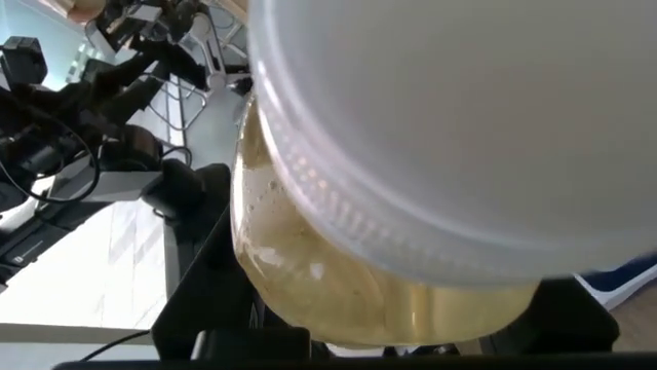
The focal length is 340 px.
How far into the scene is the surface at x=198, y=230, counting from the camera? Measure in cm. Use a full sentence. The depth of the surface at x=198, y=230 is 51.4cm.
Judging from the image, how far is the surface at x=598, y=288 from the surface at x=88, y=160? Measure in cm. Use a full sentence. Measured in 3D, the distance from the surface at x=598, y=288 to the surface at x=88, y=160 is 55.2cm.
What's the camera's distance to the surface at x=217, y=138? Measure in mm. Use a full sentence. The range from the camera to the surface at x=217, y=138 is 2366mm.
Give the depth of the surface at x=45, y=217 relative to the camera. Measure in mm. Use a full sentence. The surface at x=45, y=217 has a depth from the camera of 436mm.
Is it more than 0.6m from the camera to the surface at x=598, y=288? no
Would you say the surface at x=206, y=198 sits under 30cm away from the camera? no
